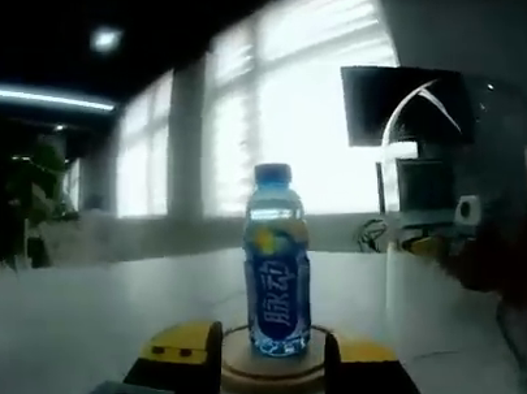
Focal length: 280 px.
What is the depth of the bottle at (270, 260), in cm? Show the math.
True size ≈ 6.4 cm
Edge pixels: (245, 261), (308, 259)
Size in pixels = √((308 - 245)² + (261 - 259)²) = 63 px
Depth = focal length × true size / size in pixels = 280 × 6.4 / 63 = 28.4 cm
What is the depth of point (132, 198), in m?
3.309
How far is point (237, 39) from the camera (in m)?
2.239
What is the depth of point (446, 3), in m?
1.116
